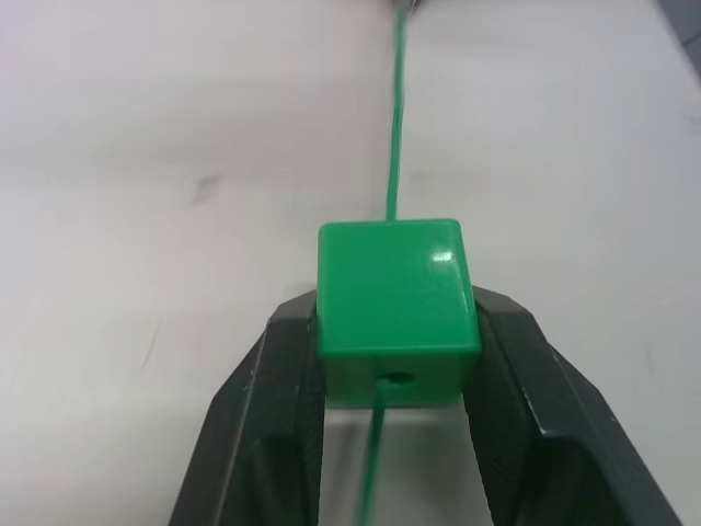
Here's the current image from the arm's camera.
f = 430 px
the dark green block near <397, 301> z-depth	0.077 m
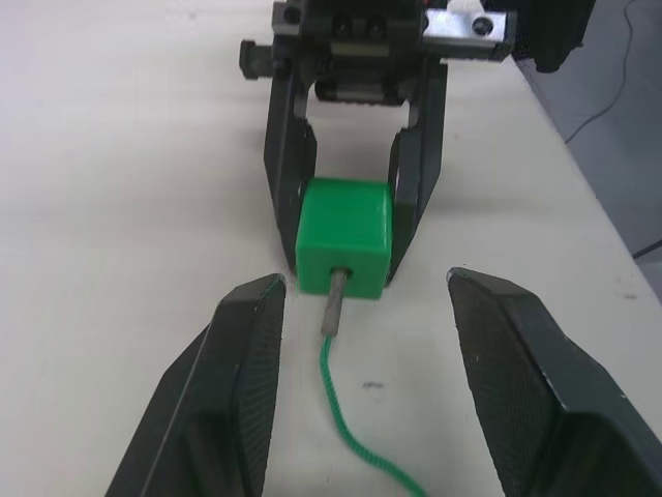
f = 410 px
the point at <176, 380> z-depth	0.065 m
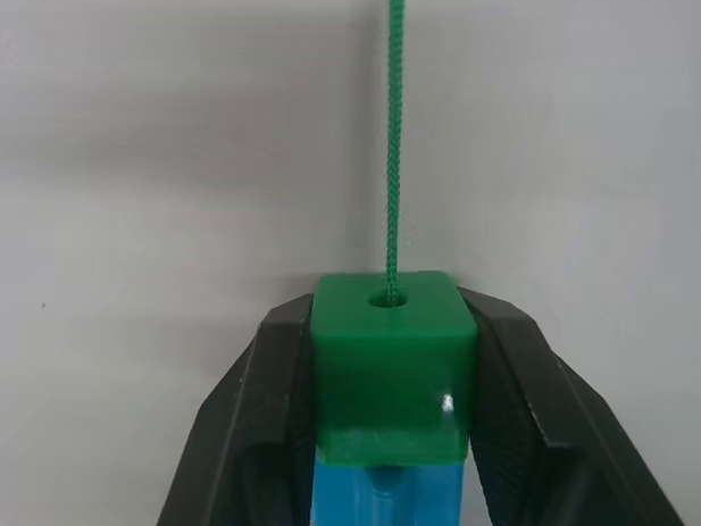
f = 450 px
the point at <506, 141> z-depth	0.088 m
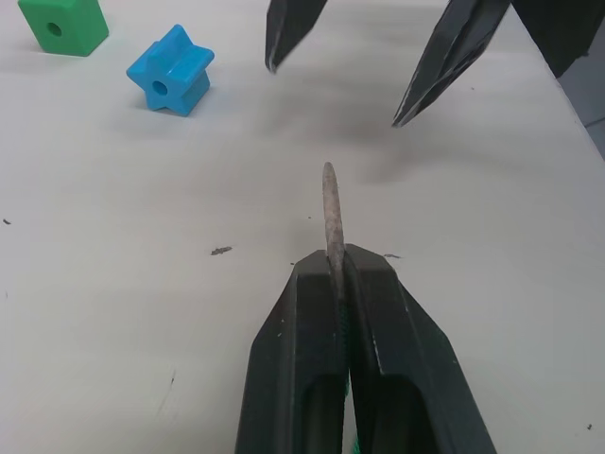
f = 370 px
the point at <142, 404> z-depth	0.102 m
